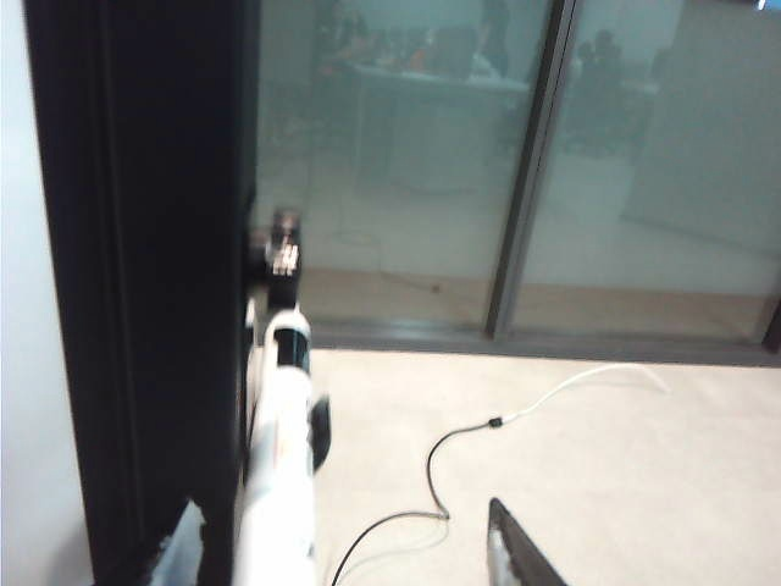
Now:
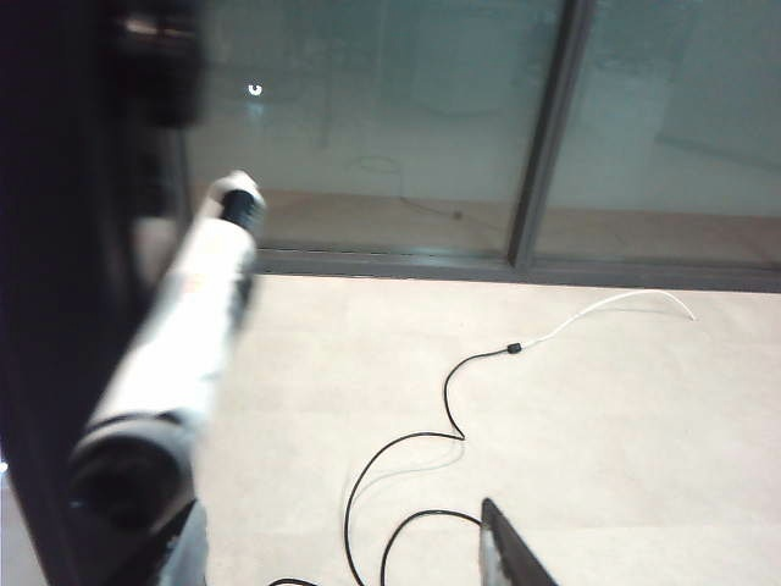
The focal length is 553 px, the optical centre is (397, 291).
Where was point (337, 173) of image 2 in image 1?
[320, 249]
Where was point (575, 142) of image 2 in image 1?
[547, 222]
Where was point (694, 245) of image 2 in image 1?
[664, 320]
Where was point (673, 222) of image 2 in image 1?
[642, 298]
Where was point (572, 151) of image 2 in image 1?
[545, 231]
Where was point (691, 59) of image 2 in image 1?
[652, 148]
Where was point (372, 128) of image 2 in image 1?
[355, 207]
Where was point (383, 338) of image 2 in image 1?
[364, 413]
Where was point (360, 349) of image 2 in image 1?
[341, 424]
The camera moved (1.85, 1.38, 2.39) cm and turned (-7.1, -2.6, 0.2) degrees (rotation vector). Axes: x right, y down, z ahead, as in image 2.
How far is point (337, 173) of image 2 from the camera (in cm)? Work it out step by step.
In image 1: (320, 249)
Lens distortion: small
Without the rotation = (320, 249) rotated by (7.1, 2.6, -0.2) degrees = (344, 180)
Disparity in x = 344 - 337 = 7 px, too small to triangulate
Depth by eye ~ 165.8 cm
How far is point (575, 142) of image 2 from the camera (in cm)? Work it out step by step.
In image 1: (547, 222)
Lens distortion: small
Without the rotation = (547, 222) rotated by (7.1, 2.6, -0.2) degrees = (578, 149)
Disparity in y = 149 - 142 = 7 px, too small to triangulate
Depth by eye ~ 164.3 cm
